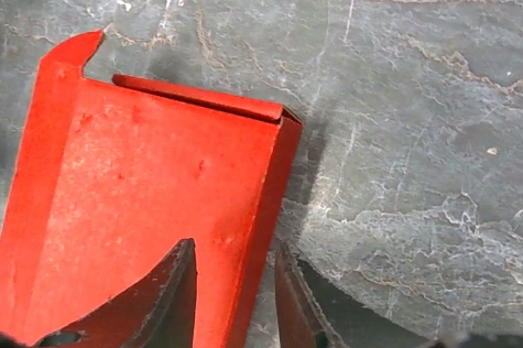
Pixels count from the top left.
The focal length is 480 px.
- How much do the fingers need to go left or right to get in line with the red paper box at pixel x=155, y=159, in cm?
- Centering the tool tip on the red paper box calls for a sideways translation of 3 centimeters to the left.
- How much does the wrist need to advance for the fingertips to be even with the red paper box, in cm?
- The gripper's remaining advance to be level with the red paper box is 4 centimeters.
